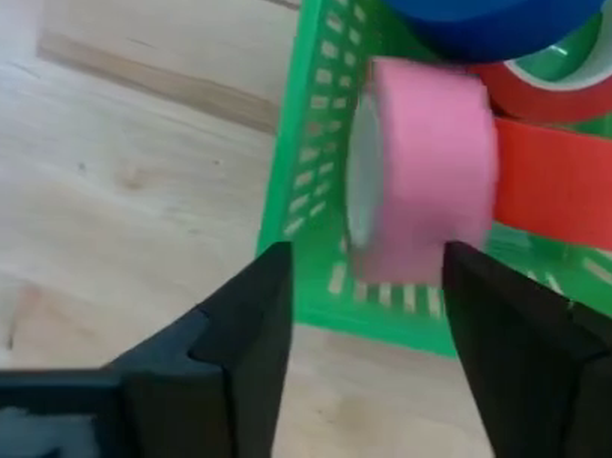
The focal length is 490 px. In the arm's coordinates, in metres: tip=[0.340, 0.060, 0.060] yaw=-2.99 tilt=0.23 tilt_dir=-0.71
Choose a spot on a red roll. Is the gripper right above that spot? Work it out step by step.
Red roll: at (591, 188)
Where the gripper would land: (391, 202)
Error right in the image ≈ 0.045 m
Error up in the image ≈ 0.018 m
Image right, in the arm's axes = (cos(yaw), sin(yaw)) = (cos(-2.99), sin(-2.99)) = (-0.989, -0.151)
Image up, in the arm's axes = (-sin(yaw), cos(yaw)) = (0.151, -0.989)
Move = error right × image right + error up × image up = 0.045 × (-0.989, -0.151) + 0.018 × (0.151, -0.989) = (-0.042, -0.025) m
New position = tip + move = (0.340, 0.060) + (-0.042, -0.025) = (0.298, 0.035) m
Distance to move = √((-0.042)² + (-0.025)²) = 0.049 m
Lined up (within 0.02 m)? 0.049 ≥ 0.02, so no
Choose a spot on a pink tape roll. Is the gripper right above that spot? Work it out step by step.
Pink tape roll: at (418, 188)
Where the gripper would land: (391, 202)
Error right in the image ≈ 0.008 m
Error up in the image ≈ 0.018 m
Image right, in the arm's axes = (cos(yaw), sin(yaw)) = (cos(-2.99), sin(-2.99)) = (-0.989, -0.151)
Image up, in the arm's axes = (-sin(yaw), cos(yaw)) = (0.151, -0.989)
Move = error right × image right + error up × image up = 0.008 × (-0.989, -0.151) + 0.018 × (0.151, -0.989) = (-0.005, -0.019) m
New position = tip + move = (0.340, 0.060) + (-0.005, -0.019) = (0.335, 0.041) m
Distance to move = √((-0.005)² + (-0.019)²) = 0.01965 m
Lined up (within 0.02 m)? 0.01965 < 0.02, so yes
